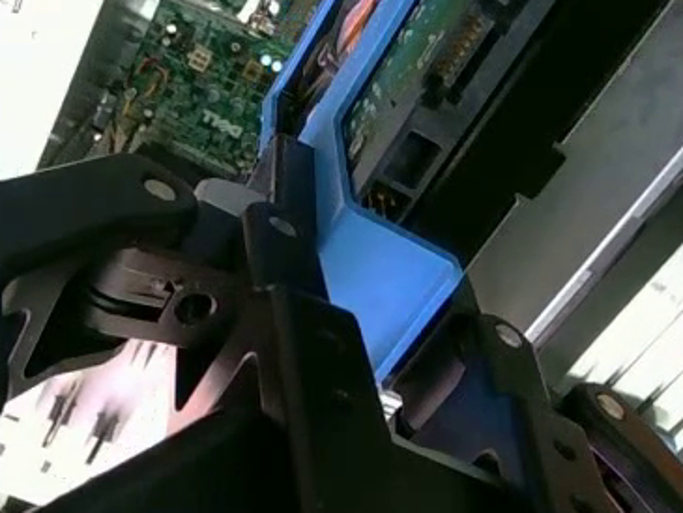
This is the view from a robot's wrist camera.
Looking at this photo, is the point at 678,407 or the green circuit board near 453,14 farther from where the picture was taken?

The point at 678,407

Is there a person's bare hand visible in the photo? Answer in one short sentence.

No, there is no bare hand visible.

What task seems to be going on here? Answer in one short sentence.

The gripper seems to be handling a blue part next to some exposed electronics.

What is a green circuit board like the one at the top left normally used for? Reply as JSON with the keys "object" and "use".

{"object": "circuit board", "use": "holding and connecting electronic components"}

